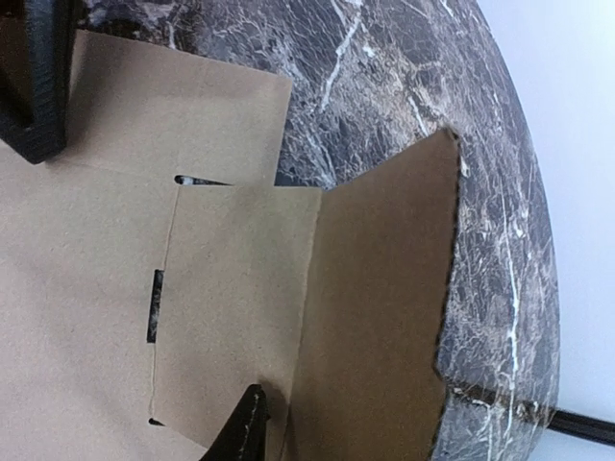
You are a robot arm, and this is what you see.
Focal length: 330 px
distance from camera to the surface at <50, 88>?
7.7 cm
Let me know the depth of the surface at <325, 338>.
7.8 cm
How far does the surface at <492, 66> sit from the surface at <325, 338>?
32.8 cm
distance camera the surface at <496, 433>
25.6 cm
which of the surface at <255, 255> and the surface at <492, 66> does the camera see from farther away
The surface at <492, 66>
